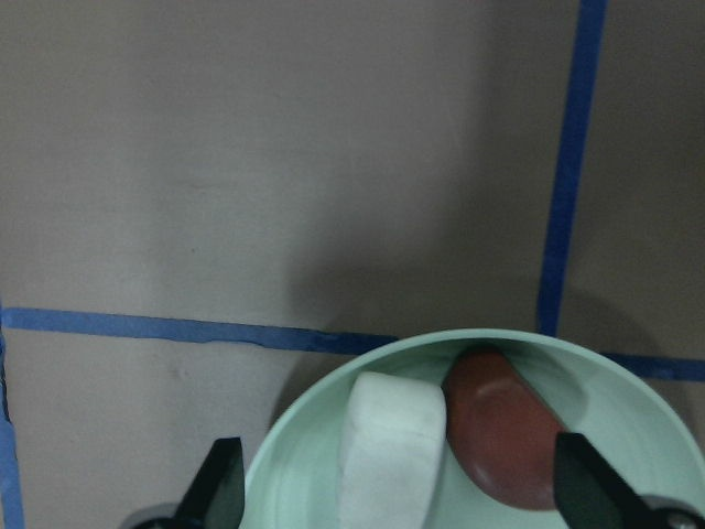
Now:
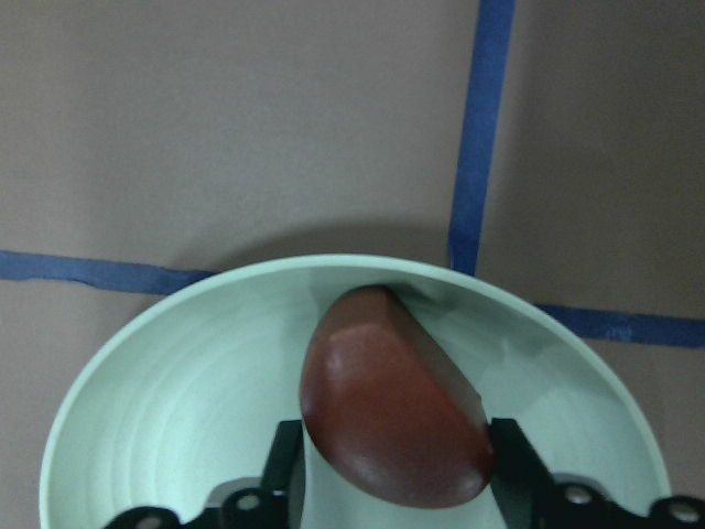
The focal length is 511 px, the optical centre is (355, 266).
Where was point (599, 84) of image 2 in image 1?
[649, 196]
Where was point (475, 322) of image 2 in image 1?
[562, 369]
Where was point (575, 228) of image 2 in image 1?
[631, 297]
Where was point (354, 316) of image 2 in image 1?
[486, 371]
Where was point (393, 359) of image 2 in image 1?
[520, 402]
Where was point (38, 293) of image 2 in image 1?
[216, 352]
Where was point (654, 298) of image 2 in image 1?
[689, 346]
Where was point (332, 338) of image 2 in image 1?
[475, 388]
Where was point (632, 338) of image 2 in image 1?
[674, 377]
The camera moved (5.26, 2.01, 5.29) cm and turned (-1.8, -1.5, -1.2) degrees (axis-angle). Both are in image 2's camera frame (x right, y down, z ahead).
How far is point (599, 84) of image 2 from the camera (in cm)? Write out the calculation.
In image 1: (649, 196)
Lens distortion: small
With the camera's turn undone = (649, 196) rotated by (1.8, 1.5, 1.2) degrees = (670, 185)
Parallax in y = 185 - 84 = 101 px
Pixels from centre = 185 - 266 = -81 px
Depth = (focal length * move down - pixels from centre * move ahead) / parallax = (511 * 2.01 - (-81) * 5.29) / 101 = (1027.11 - (-428.49)) / 101 = 1455.6 / 101 = 14.4 cm
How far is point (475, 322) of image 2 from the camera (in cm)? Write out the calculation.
In image 1: (562, 369)
Lens distortion: small
With the camera's turn undone = (562, 369) rotated by (1.8, 1.5, 1.2) degrees = (574, 358)
Parallax in x = 574 - 475 = 99 px
Pixels from centre = 574 - 355 = 219 px
Depth = (focal length * move right - pixels from centre * move ahead) / parallax = (511 * 5.26 - 219 * 5.29) / 99 = (2687.86 - 1158.51) / 99 = 1529.35 / 99 = 15.4 cm
